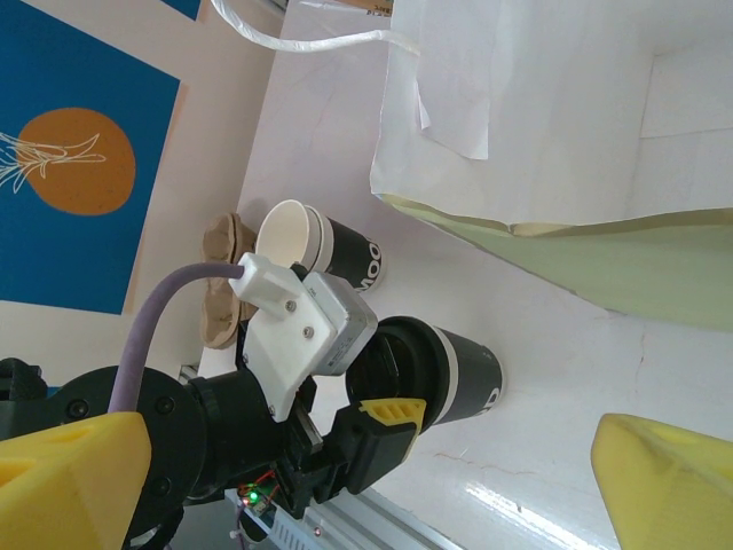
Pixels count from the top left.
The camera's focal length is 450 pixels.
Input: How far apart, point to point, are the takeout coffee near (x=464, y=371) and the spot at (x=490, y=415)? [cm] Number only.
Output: 9.2
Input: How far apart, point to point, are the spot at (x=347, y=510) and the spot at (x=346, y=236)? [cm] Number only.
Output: 29.8
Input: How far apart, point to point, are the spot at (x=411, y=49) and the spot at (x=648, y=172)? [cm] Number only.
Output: 26.2
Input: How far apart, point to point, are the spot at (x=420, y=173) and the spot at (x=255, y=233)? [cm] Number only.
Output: 60.2
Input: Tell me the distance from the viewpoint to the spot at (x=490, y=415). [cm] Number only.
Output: 39.4
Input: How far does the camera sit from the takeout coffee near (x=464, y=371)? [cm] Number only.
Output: 32.9
